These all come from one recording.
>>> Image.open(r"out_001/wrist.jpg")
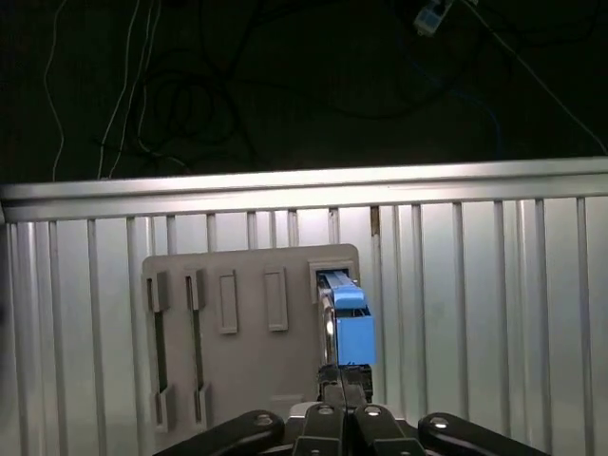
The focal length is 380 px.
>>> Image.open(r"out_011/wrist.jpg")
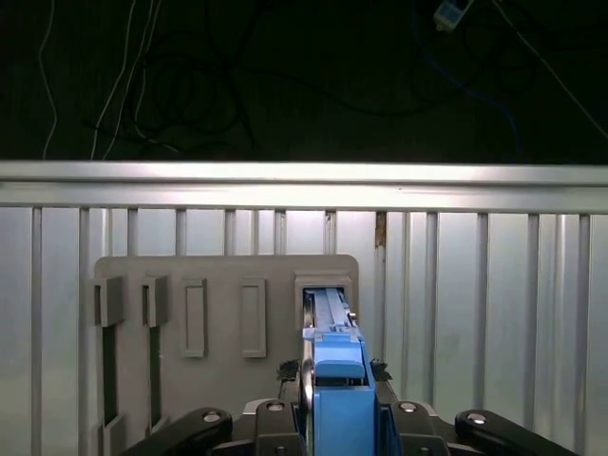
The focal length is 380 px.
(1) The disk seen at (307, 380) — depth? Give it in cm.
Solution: 14.1 centimeters
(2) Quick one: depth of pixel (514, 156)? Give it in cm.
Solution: 111.5 centimeters
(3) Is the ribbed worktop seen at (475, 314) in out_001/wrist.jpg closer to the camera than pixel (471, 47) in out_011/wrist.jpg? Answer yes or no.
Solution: yes
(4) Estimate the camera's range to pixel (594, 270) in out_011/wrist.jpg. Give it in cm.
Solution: 29.2 centimeters
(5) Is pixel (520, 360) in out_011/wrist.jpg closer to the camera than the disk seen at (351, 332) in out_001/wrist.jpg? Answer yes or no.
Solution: no
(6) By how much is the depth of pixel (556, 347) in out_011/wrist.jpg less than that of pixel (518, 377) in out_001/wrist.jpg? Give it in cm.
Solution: 6.7 centimeters
